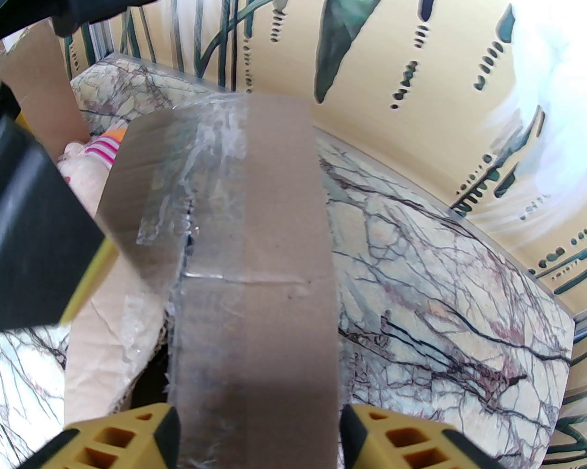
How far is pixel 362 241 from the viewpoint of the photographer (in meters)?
0.372

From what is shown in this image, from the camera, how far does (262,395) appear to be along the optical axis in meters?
0.123

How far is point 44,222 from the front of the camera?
0.194 feet

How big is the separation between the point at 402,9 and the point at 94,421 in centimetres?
41.4

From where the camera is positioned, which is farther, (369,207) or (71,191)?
(369,207)

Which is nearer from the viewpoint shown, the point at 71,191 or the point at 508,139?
the point at 71,191

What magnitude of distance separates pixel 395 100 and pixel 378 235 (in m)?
0.181

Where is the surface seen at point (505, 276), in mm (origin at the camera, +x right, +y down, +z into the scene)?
(329, 62, 391)

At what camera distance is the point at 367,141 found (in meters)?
0.448

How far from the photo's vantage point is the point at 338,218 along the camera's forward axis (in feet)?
1.251

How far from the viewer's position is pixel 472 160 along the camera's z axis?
1.214ft

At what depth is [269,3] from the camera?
33.8 centimetres

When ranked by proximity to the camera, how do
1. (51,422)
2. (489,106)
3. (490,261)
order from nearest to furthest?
(51,422)
(489,106)
(490,261)

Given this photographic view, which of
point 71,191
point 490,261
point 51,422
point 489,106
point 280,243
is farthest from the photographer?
point 490,261

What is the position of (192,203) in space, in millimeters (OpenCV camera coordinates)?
(-50, -16, 153)

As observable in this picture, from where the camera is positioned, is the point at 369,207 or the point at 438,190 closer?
the point at 369,207

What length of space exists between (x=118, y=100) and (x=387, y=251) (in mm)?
475

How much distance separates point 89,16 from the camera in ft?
0.223

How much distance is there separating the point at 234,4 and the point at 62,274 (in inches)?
17.73

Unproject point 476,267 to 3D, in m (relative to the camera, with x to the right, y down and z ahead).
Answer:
(0.262, 0.046, 0.386)

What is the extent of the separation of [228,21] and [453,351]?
54.7 cm

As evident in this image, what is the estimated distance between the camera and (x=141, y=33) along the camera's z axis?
469mm

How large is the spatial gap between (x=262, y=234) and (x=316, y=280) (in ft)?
0.108
